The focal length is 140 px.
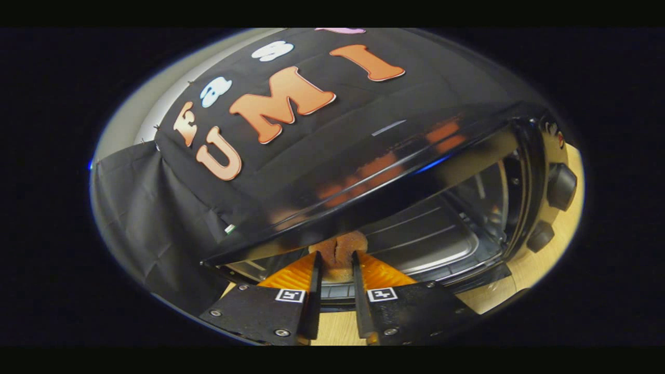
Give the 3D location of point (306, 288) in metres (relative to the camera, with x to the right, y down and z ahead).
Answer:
(-0.021, 0.071, 0.080)

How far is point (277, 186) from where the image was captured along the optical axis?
60.0cm

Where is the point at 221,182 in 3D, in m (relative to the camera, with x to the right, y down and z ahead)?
(-0.615, -0.047, 0.550)

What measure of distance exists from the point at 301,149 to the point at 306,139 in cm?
5.0

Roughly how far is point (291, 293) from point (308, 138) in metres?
0.55

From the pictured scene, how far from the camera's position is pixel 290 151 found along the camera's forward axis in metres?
0.55

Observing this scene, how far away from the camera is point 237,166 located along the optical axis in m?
0.55

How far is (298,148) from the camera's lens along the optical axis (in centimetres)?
54.6

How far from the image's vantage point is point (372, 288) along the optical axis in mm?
74

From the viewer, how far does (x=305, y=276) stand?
0.10 m

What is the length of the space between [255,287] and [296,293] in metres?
0.03

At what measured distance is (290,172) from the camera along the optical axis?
22.94 inches

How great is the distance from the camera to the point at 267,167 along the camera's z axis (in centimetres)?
56.9

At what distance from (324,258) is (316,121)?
52.4 centimetres

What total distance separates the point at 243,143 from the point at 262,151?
116 mm

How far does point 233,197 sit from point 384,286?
2.573ft

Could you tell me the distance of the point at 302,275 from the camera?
0.316 feet

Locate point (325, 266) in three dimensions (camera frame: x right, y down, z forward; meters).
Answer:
(-0.009, 0.076, 0.121)
